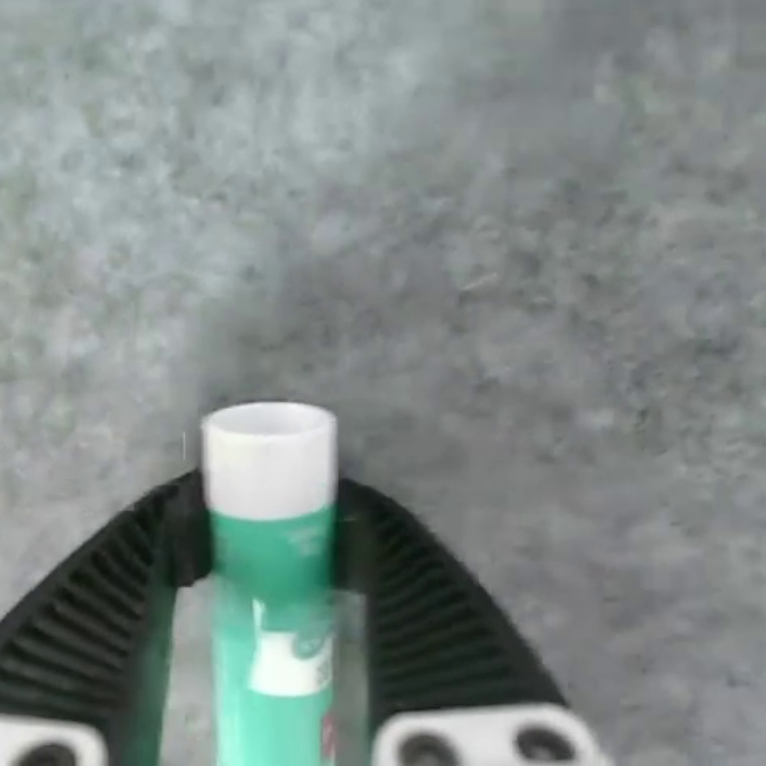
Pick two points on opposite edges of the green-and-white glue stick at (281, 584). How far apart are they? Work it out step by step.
Real span ~ 1.8 cm
Edges: (216, 584), (331, 584)
Span in the image = 331 - 216 = 115 px
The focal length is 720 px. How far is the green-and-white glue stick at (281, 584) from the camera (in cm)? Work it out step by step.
Distance from the camera = focal length * real span / span in the image = 720 * 1.8 / 115 = 11.3 cm
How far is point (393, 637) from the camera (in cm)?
9.1
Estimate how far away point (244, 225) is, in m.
0.115
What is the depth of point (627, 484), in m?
0.125
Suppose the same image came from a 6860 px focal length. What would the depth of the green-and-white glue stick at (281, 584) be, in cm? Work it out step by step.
Distance from the camera = focal length * real span / span in the image = 6860 * 1.8 / 115 = 107.4 cm
